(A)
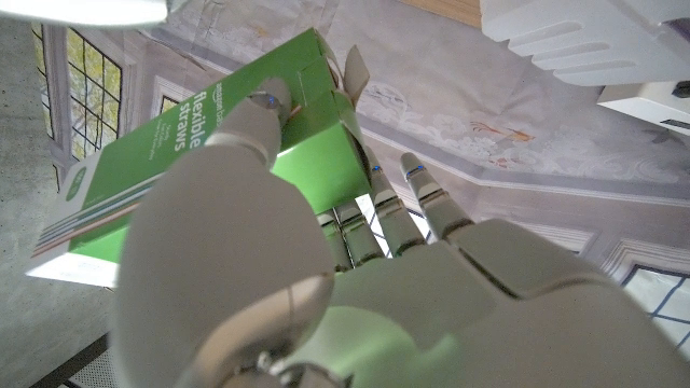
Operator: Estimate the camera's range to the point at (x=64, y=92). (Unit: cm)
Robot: approximately 59.6 centimeters
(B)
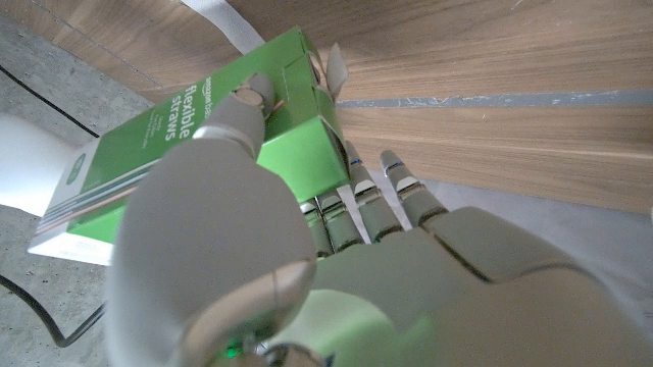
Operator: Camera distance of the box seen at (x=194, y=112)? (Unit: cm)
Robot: approximately 13.8 centimeters
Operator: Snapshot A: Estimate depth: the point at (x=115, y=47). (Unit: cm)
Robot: approximately 52.2 centimeters
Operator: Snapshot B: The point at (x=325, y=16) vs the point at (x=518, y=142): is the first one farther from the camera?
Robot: no
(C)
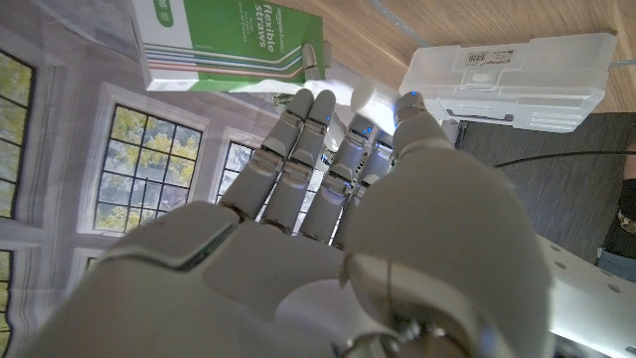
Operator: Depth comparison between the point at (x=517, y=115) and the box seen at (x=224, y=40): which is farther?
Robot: the point at (x=517, y=115)
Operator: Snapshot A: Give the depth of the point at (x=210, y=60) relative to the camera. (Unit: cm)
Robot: approximately 48.3 centimeters
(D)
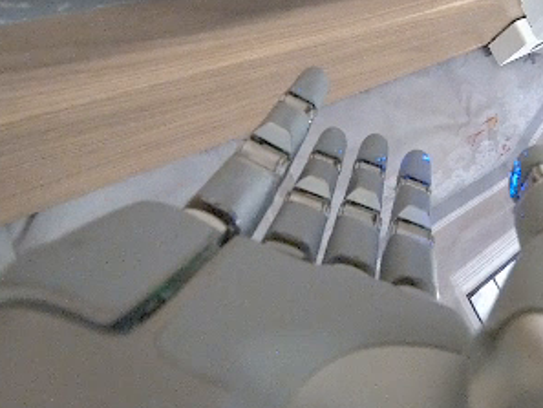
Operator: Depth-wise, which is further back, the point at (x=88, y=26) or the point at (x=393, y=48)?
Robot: the point at (x=393, y=48)
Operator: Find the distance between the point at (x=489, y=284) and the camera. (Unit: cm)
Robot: approximately 51.2 centimeters
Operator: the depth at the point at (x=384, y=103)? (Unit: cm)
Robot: approximately 57.5 centimeters
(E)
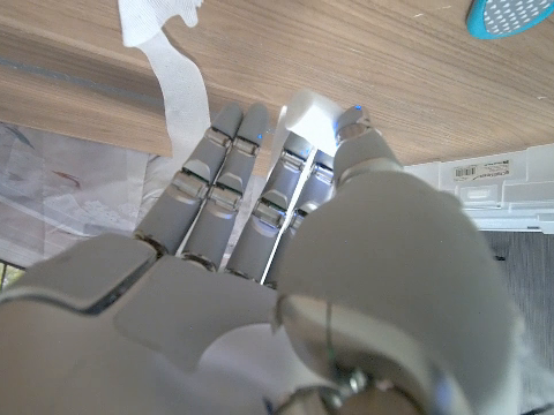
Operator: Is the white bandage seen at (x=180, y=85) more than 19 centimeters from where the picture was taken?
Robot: yes
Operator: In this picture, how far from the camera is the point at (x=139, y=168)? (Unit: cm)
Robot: approximately 57.1 centimeters
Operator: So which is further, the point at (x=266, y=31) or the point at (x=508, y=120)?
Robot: the point at (x=508, y=120)
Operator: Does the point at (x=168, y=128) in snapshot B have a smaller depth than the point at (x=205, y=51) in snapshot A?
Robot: yes
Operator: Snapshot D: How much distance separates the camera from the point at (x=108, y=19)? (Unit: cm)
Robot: approximately 24.2 centimeters
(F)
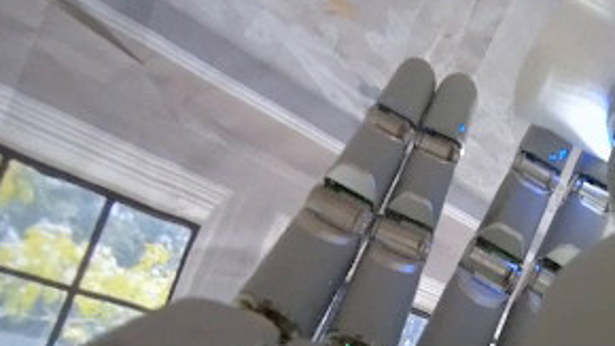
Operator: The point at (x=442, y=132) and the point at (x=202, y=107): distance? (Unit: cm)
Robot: approximately 25.7 centimeters
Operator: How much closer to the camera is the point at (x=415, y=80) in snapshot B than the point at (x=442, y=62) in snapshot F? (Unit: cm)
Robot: 14.2 centimeters
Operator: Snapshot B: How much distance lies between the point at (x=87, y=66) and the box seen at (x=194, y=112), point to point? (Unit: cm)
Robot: approximately 79.5 centimeters
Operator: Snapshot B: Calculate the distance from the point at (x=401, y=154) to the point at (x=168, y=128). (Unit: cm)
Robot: approximately 39.7 centimeters
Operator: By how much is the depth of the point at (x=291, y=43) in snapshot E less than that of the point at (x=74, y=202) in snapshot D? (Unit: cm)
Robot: 20.7 centimeters
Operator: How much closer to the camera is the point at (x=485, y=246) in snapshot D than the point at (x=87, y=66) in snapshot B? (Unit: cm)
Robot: 9.5 centimeters
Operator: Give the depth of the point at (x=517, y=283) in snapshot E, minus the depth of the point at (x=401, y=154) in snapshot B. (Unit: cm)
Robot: 113.9 centimeters
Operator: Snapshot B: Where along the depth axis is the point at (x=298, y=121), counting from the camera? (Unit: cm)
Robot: approximately 10.4 centimeters
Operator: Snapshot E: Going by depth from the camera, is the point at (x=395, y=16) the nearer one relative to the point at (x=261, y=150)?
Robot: yes
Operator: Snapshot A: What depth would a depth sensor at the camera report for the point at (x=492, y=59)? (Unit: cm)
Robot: approximately 41.0 centimeters
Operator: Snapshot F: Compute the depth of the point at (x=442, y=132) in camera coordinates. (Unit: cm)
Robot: approximately 13.1 centimeters
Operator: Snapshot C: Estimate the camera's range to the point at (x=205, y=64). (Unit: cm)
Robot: approximately 20.0 centimeters
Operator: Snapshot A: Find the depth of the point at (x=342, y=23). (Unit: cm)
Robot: approximately 43.4 centimeters
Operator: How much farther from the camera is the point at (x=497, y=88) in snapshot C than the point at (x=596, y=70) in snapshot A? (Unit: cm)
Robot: 18.9 centimeters
